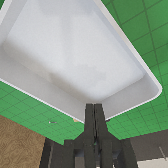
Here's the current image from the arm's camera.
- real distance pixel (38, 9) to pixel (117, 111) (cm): 21.4
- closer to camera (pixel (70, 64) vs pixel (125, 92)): pixel (70, 64)
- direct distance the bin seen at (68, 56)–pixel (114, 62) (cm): 8.4
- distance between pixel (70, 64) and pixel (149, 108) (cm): 24.6
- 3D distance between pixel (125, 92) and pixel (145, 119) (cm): 16.5
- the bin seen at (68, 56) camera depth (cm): 19.6
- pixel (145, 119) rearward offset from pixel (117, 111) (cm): 11.3
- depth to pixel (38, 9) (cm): 14.7
